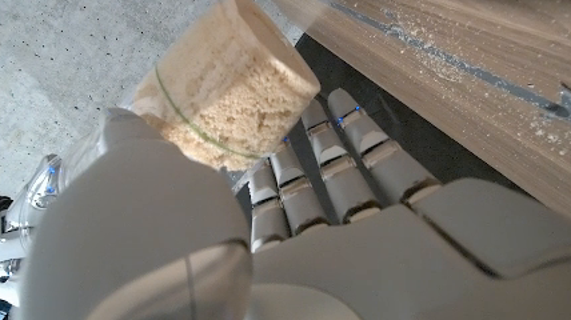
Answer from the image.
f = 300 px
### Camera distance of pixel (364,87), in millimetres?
712 millimetres.

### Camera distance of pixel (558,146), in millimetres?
265 millimetres.

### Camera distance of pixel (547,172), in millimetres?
328 millimetres.

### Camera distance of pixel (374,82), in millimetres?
701 millimetres.

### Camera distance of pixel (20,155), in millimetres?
815 millimetres.

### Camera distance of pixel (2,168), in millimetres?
813 millimetres.

